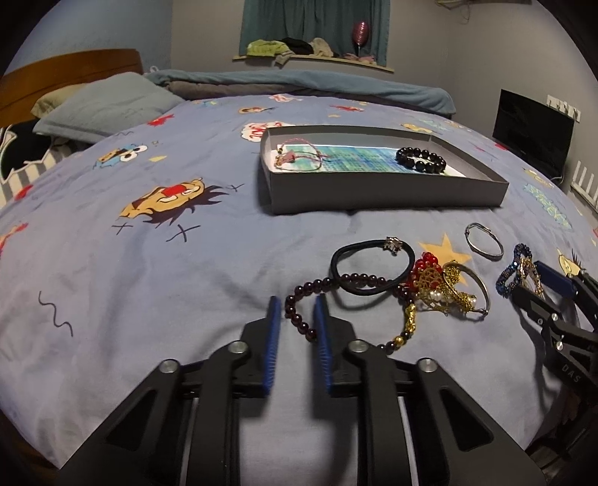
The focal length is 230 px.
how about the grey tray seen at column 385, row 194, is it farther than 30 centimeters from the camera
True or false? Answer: False.
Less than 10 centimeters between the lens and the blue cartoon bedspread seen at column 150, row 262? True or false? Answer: False.
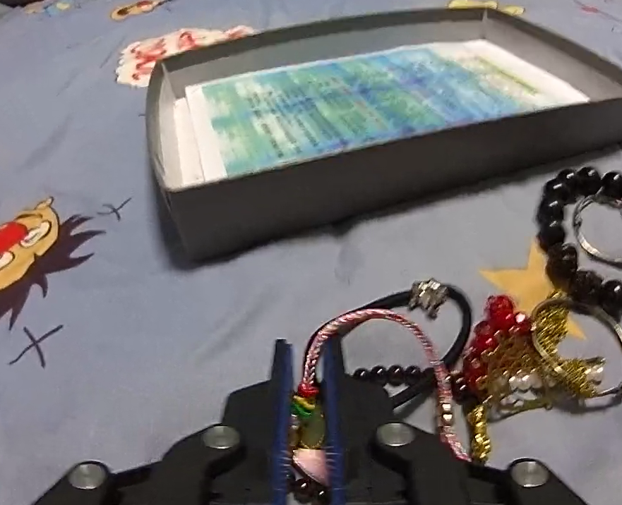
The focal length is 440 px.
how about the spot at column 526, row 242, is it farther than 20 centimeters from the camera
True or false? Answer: False.
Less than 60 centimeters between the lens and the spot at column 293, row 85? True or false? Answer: True.
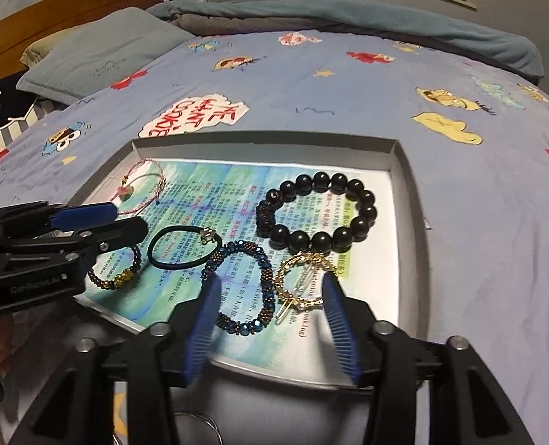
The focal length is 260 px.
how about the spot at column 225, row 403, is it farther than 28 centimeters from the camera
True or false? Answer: False.
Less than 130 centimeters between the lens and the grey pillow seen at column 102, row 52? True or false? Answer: True.
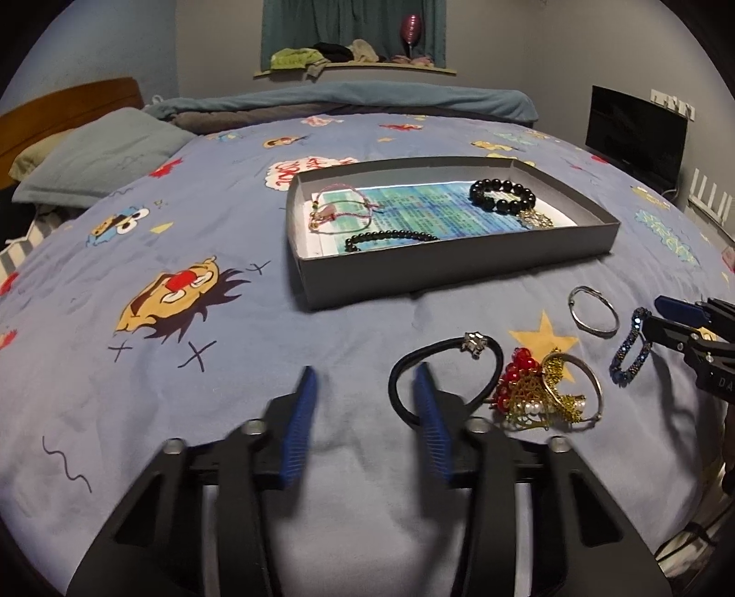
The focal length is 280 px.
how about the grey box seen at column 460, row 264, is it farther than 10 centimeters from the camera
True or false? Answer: True.
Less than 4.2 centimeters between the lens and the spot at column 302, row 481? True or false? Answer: False.
